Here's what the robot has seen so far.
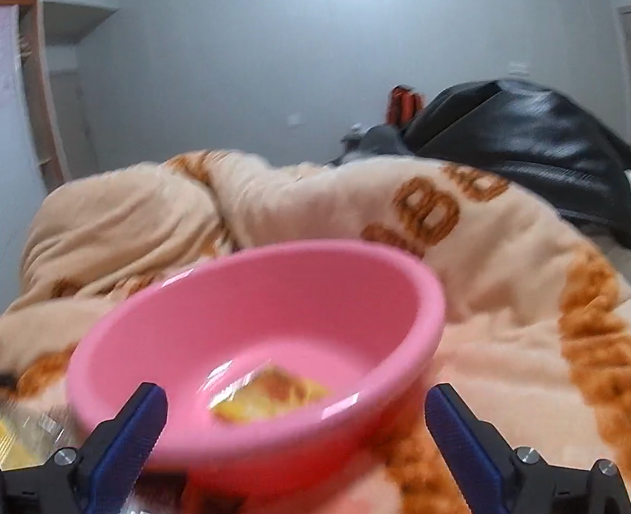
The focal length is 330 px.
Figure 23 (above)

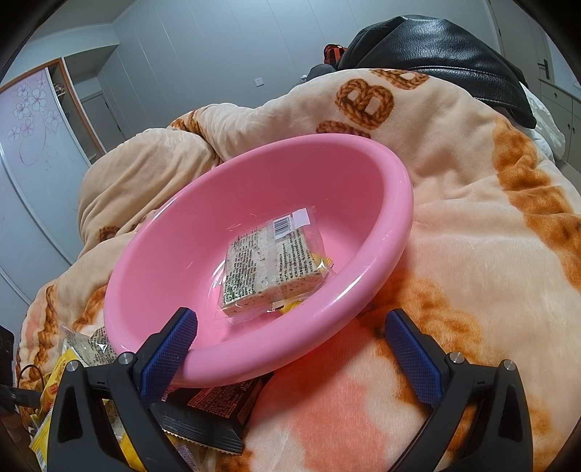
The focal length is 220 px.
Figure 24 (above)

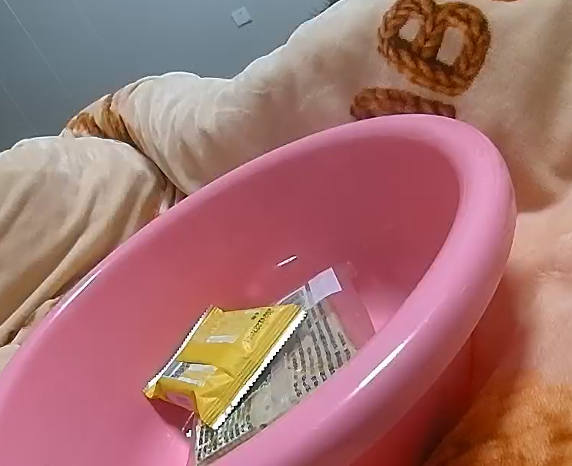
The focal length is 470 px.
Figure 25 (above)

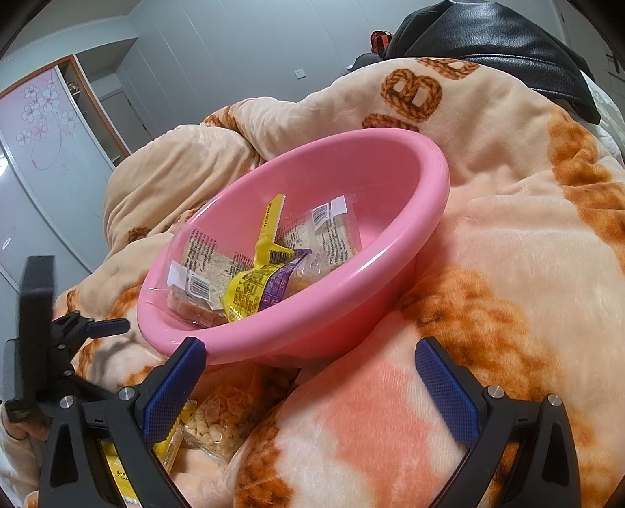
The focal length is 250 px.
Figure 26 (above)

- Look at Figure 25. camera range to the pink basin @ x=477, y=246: 126 mm.
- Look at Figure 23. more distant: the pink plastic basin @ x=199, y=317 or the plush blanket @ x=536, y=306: The pink plastic basin.
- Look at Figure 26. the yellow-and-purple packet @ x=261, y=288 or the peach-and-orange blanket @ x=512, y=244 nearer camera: The peach-and-orange blanket.
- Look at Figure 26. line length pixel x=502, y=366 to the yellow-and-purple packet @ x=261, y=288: 156 mm.
